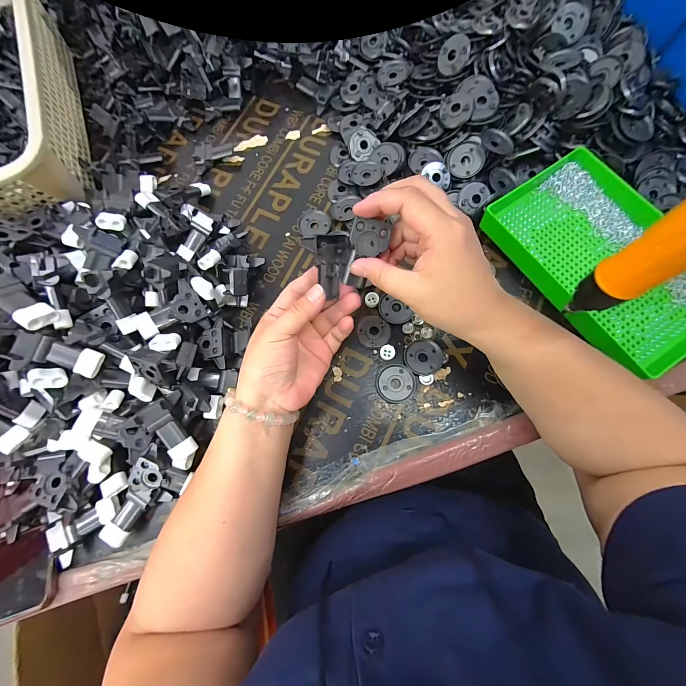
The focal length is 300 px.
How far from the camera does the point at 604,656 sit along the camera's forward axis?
149mm

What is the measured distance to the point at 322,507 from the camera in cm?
32.2

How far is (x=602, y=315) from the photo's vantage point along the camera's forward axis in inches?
13.46

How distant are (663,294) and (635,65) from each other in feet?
0.891

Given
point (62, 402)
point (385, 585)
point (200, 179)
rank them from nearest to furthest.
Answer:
point (385, 585)
point (62, 402)
point (200, 179)

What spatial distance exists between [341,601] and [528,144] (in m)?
0.511

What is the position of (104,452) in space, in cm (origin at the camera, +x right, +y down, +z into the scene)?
(-24.3, 11.2, 31.0)

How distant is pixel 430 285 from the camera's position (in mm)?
230

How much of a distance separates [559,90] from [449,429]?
0.396 meters

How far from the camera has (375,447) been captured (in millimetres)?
336

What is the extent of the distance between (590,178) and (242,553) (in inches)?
22.01

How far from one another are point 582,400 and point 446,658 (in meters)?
0.201

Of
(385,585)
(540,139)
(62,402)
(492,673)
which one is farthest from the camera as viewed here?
(540,139)

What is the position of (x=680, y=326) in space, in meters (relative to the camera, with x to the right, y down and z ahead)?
(0.368, -0.018, 0.331)

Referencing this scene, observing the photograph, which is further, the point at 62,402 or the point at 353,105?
the point at 353,105

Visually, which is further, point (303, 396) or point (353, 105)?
point (353, 105)

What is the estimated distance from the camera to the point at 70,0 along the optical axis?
18.42 inches

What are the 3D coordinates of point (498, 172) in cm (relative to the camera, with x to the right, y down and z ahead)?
(20.0, -21.9, 39.1)

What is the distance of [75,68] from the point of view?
0.470m

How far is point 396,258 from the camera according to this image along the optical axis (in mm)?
275

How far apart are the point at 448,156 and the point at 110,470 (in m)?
0.533

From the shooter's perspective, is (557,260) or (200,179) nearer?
(557,260)

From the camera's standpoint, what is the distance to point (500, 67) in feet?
1.291
